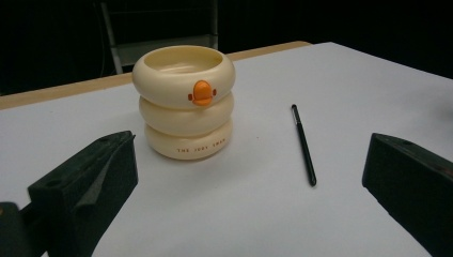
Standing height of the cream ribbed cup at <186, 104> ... 0.10 m
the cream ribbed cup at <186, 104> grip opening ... 0.10 m
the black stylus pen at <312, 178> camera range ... 0.24 m
